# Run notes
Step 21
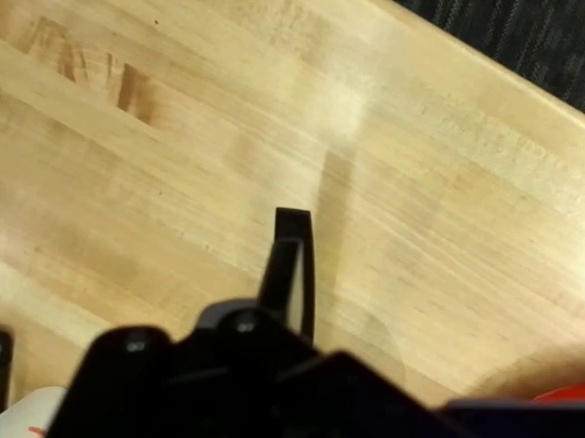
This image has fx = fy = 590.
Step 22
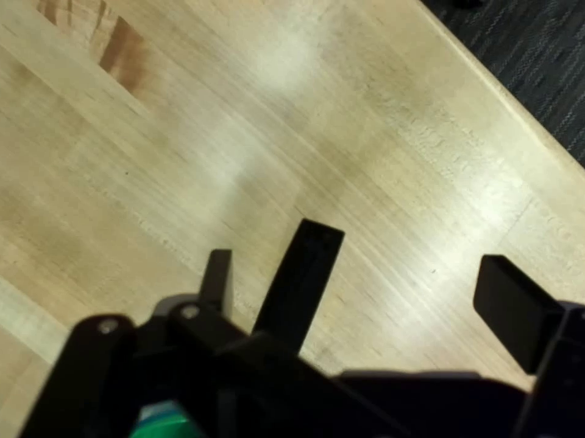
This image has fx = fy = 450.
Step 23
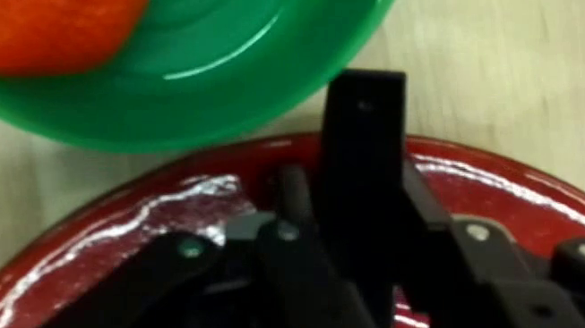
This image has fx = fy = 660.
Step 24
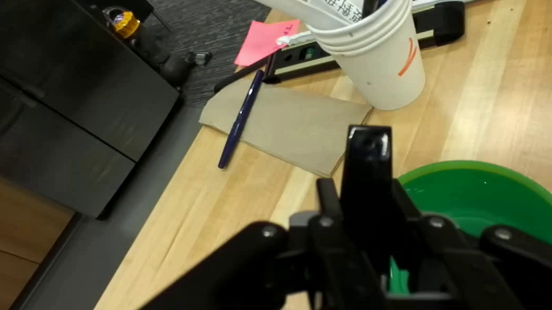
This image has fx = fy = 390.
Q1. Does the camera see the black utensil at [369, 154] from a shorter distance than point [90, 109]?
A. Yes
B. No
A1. A

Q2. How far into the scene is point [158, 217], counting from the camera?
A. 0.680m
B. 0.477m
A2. B

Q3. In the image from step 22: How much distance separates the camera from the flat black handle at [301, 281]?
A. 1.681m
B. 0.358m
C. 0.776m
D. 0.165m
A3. D

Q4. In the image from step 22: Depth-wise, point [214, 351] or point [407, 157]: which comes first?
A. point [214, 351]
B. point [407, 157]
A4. A

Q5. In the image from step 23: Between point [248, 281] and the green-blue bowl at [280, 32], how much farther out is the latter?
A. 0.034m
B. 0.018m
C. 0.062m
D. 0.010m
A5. C

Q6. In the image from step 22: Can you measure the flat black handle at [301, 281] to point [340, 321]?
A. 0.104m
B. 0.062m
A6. A

